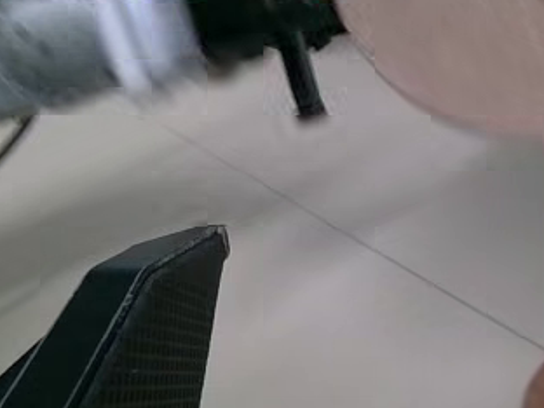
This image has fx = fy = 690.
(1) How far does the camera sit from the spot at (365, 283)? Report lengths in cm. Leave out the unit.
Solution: 43
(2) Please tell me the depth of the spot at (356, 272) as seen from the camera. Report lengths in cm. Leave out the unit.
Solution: 43
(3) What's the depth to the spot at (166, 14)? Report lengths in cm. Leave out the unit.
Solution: 28
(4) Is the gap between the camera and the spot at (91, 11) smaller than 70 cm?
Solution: yes
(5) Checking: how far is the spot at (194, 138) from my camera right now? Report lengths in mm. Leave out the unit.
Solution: 570
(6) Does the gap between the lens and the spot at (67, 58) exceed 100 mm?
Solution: yes
